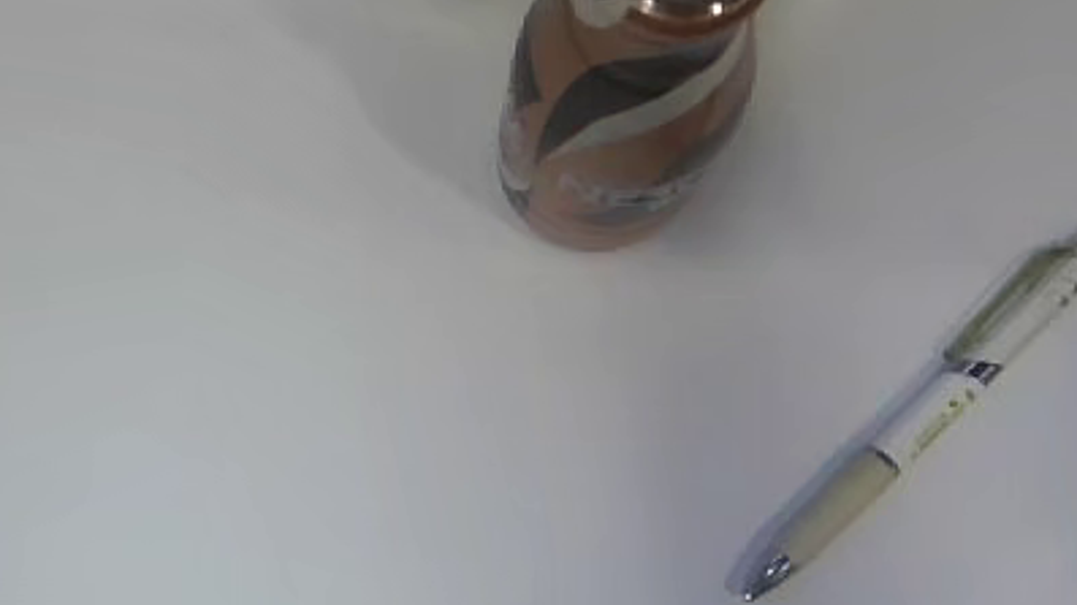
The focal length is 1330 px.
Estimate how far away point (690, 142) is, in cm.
30.6
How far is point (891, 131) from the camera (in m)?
0.389
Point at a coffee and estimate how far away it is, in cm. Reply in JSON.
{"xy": [641, 52], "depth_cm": 26.8}
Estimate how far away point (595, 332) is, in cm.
38.7
